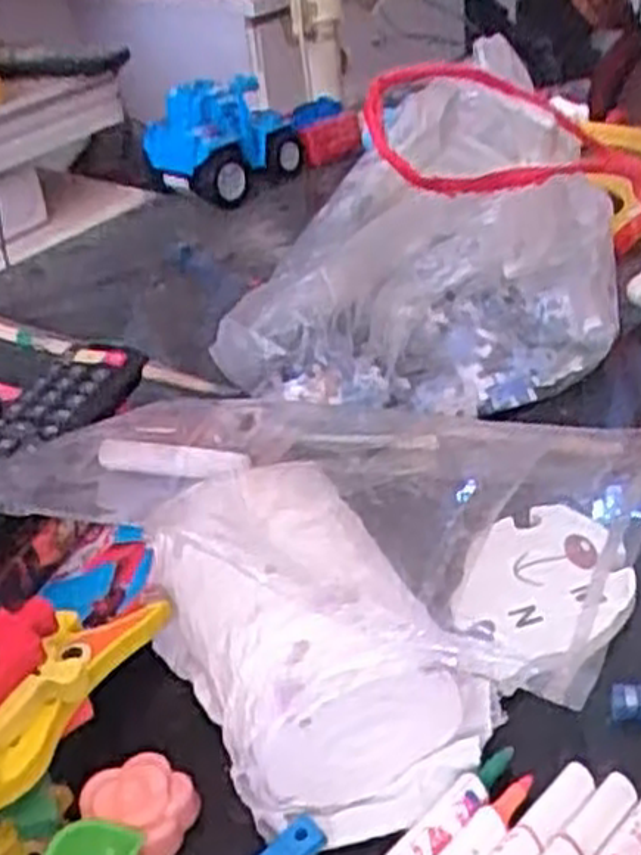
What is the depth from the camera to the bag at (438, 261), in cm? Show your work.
Edges: (217, 327), (620, 327)
Real size parallel to the image plane ~ 20.8 cm
Size in pixels = 620 - 217 = 403 px
Focal length ~ 1050 px
Distance from the camera = focal length * real size / size in pixels = 1050 * 20.8 / 403 = 54.2 cm
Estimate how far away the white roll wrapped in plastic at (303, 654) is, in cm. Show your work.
Edges: (171, 501), (421, 817)
Real size parallel to the image plane ~ 14.2 cm
Size in pixels = sqrt((421 - 171)**2 + (817 - 501)**2) = 403 px
Distance from the camera = focal length * real size / size in pixels = 1050 * 14.2 / 403 = 37.0 cm
